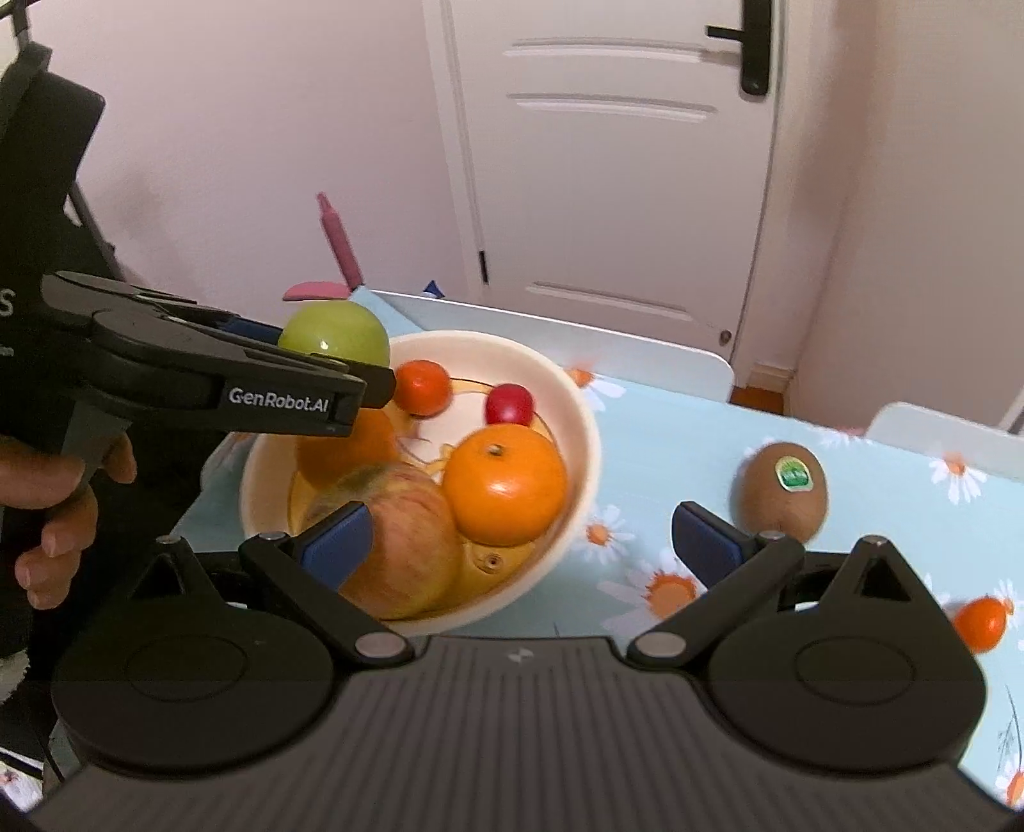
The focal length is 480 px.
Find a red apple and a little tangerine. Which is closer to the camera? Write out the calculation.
Red apple: at (510, 402), depth ≈ 27.6 cm
Little tangerine: at (506, 480), depth ≈ 21.1 cm
Compare the depths: 21.1 < 27.6
Closer to the camera: little tangerine
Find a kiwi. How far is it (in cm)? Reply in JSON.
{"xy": [784, 492], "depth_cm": 20.9}
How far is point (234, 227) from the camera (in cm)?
66.9
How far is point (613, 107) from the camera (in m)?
0.94
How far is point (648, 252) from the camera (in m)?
1.18
